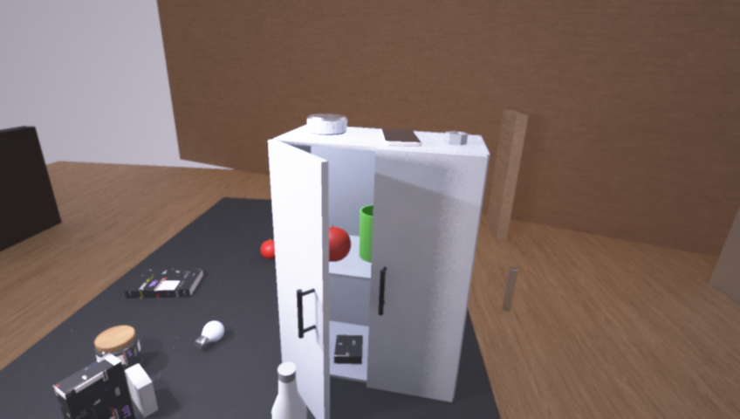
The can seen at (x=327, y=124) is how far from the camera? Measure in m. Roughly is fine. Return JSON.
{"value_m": 0.79}
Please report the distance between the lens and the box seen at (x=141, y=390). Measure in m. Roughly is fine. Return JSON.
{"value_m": 0.79}
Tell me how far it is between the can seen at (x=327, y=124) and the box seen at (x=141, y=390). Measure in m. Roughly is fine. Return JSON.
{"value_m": 0.67}
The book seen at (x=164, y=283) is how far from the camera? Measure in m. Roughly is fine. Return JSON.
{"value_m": 1.24}
